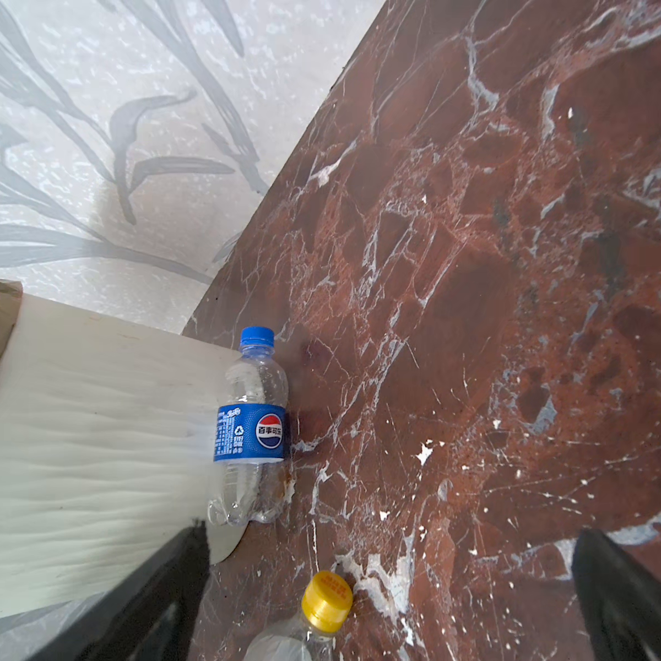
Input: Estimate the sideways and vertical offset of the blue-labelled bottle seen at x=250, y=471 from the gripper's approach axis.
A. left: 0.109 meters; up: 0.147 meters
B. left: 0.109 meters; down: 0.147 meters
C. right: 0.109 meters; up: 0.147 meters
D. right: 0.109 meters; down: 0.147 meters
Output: B. left: 0.109 meters; down: 0.147 meters
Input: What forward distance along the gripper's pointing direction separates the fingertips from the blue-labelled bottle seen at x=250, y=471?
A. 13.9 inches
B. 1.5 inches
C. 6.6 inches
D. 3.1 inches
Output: C. 6.6 inches
